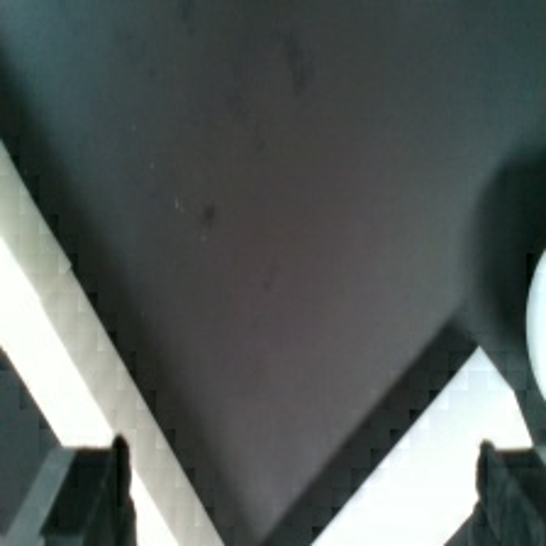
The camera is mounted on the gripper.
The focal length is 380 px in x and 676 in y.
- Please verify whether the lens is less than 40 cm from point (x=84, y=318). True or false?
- true
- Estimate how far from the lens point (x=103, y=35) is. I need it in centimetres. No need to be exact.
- That's 18 cm.
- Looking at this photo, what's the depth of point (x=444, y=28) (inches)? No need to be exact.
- Around 7 in.
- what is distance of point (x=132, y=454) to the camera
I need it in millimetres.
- That's 180 mm.
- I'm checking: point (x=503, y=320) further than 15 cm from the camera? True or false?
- true
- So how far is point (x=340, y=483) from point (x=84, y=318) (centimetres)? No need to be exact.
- Around 14 cm.
